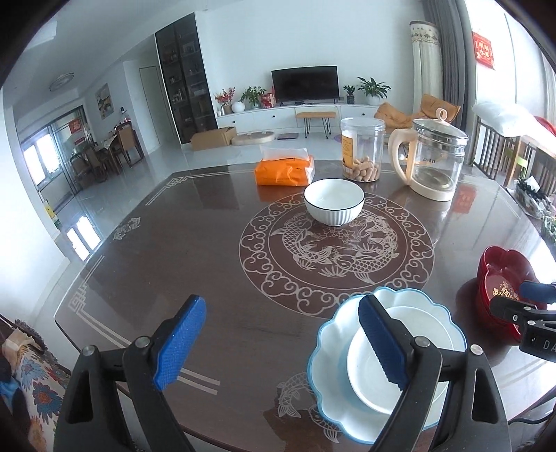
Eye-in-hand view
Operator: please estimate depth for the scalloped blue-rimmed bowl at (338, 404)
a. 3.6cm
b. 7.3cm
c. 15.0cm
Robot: c. 15.0cm
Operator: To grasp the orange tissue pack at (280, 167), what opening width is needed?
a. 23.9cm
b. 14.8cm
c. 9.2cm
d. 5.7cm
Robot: c. 9.2cm
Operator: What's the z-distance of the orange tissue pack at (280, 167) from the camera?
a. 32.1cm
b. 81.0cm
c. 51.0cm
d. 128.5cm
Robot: c. 51.0cm
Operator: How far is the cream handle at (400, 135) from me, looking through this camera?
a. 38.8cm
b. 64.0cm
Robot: a. 38.8cm
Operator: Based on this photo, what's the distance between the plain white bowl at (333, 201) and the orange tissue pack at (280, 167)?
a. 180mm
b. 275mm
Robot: a. 180mm
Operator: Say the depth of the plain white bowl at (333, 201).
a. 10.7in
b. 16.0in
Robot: b. 16.0in
